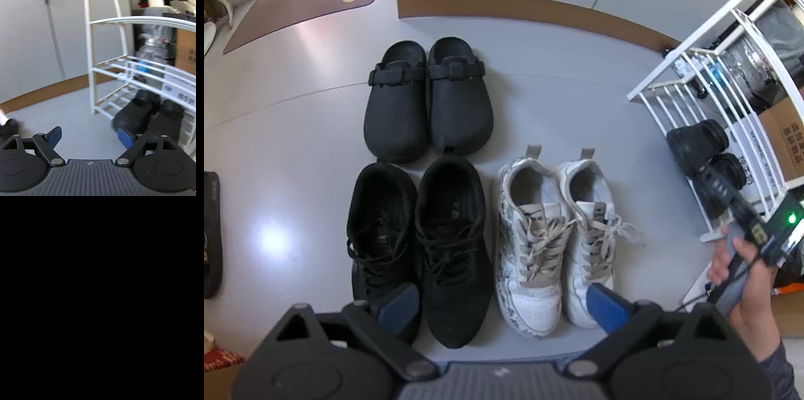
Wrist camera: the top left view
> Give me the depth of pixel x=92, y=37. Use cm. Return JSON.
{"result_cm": 32.5}
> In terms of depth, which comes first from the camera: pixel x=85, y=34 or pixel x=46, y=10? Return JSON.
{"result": "pixel x=46, y=10"}
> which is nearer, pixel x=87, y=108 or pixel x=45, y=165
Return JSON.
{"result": "pixel x=45, y=165"}
